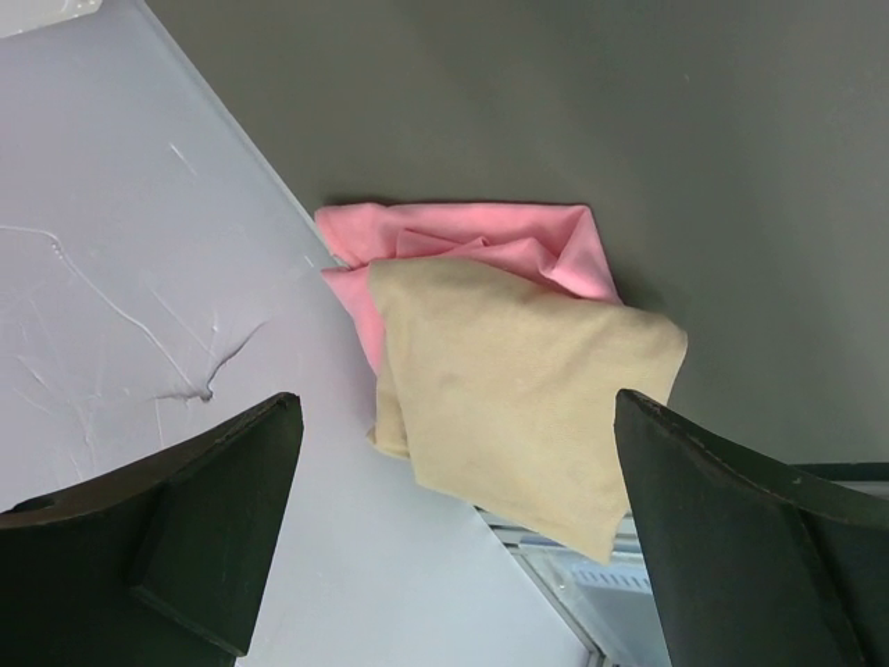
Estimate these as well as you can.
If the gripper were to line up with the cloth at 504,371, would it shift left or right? Right!
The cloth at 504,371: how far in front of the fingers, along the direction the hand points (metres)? 0.092 metres forward.
